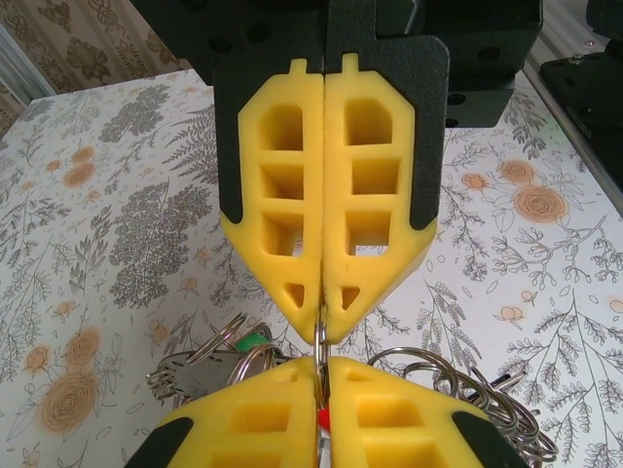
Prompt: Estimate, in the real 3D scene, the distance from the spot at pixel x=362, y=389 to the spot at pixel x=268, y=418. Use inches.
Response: ~0.7 inches

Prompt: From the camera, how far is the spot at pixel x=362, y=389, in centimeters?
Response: ~7.2 centimeters

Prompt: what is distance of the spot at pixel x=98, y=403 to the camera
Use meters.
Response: ~0.276 meters

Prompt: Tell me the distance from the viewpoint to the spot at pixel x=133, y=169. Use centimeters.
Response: ~44.4 centimeters

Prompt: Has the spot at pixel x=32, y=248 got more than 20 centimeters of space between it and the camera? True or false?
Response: true

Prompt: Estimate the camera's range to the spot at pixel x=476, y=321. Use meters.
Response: ~0.262 meters

